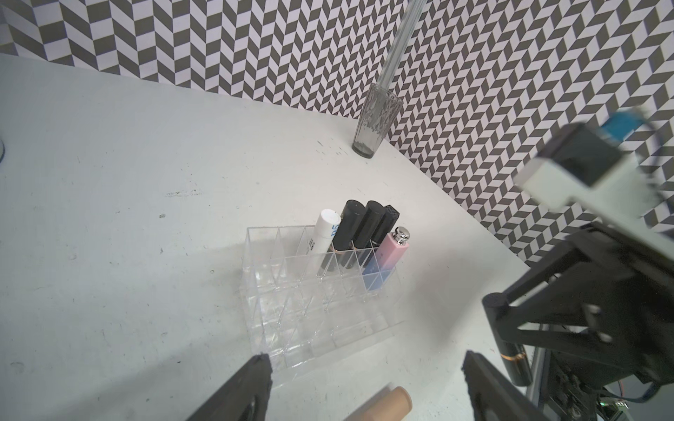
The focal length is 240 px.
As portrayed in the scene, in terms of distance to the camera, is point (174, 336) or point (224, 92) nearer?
point (174, 336)

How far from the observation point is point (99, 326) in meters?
0.171

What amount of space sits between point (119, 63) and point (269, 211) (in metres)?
0.371

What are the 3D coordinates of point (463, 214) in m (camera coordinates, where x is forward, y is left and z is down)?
(0.629, -0.281, -0.030)

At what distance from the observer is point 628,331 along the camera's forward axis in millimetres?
146

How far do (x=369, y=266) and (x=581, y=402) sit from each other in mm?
310

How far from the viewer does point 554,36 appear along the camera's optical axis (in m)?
0.508

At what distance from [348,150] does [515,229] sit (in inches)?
18.82

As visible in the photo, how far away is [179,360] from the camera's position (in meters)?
0.176

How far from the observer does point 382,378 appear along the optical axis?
231mm

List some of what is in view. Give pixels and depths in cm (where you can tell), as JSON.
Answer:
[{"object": "clear organizer", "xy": [310, 313]}, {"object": "white lipstick", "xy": [325, 233], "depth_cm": 21.6}]

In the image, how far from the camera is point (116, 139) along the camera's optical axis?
0.988 feet

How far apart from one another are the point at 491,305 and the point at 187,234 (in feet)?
1.000

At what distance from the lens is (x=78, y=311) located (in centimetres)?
17.2

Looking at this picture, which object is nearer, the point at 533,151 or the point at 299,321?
the point at 299,321

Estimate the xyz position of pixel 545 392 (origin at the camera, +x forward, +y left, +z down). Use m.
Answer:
(0.294, -0.234, 0.194)

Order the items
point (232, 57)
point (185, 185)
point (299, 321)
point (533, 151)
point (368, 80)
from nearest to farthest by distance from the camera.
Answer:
point (299, 321), point (185, 185), point (232, 57), point (533, 151), point (368, 80)

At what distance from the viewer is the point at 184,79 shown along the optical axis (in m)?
0.458
